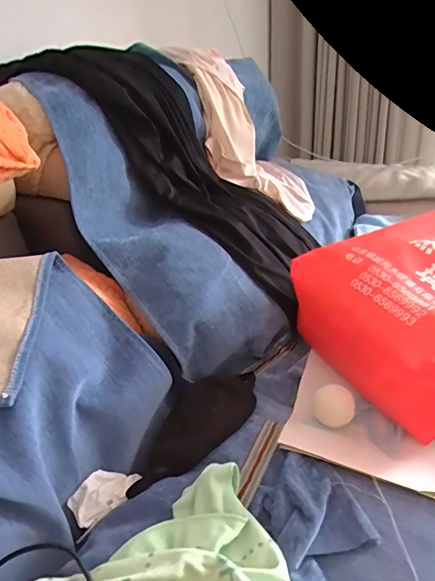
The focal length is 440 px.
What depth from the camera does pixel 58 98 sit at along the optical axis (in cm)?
74.2

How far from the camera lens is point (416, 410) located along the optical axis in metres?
0.543

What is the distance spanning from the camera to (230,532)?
44.5 cm

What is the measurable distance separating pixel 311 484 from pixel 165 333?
29.7 centimetres

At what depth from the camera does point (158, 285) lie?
27.84 inches

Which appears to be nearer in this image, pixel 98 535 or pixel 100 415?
pixel 98 535

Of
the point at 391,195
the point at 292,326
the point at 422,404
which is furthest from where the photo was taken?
the point at 391,195

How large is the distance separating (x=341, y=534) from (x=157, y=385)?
0.959 ft

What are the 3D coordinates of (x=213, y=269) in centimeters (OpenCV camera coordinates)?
(-0.7, -3.5, 73.6)

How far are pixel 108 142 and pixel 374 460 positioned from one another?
0.646m

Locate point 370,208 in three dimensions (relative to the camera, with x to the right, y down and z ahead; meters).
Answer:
(0.430, -0.232, 1.232)

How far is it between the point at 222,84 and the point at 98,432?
824mm

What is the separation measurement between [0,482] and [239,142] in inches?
32.93

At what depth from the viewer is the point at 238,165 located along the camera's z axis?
102.2cm

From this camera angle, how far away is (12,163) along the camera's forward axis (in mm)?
591

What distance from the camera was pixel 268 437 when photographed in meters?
0.557

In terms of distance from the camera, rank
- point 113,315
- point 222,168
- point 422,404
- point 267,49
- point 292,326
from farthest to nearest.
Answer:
point 267,49, point 222,168, point 292,326, point 113,315, point 422,404

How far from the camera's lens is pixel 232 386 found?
0.611 m

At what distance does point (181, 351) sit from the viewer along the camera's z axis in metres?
0.667

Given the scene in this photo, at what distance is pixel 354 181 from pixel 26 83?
36.44 inches

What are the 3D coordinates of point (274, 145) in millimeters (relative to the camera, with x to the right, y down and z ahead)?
(173, -441, 1339)

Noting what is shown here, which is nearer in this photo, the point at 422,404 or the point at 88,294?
the point at 422,404

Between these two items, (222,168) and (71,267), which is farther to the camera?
(222,168)
